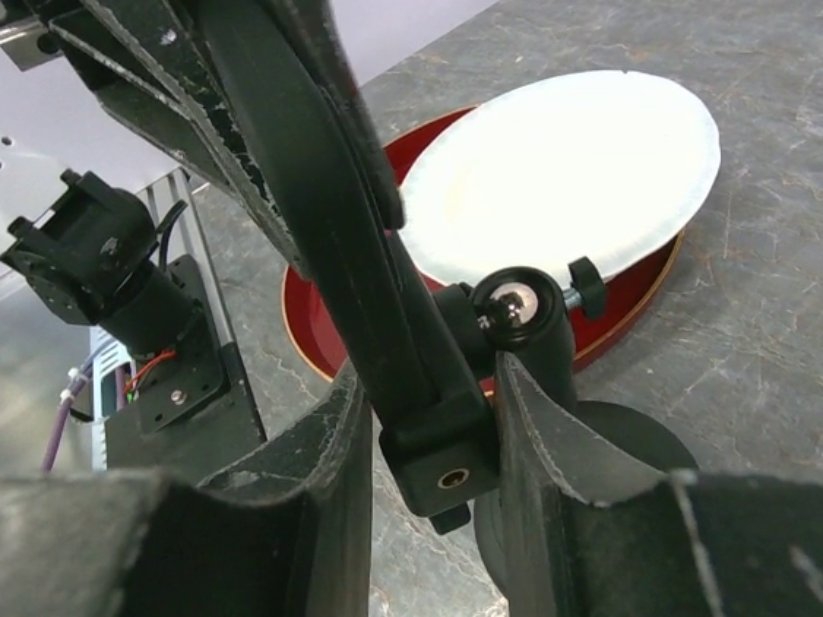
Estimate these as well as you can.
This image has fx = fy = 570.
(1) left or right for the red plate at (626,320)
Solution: right
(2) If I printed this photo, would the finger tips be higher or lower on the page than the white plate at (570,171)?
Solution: lower
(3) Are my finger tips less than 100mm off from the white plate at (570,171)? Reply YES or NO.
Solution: NO
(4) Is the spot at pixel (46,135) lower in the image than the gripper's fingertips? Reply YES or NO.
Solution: NO
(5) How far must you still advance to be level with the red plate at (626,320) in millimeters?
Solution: 108
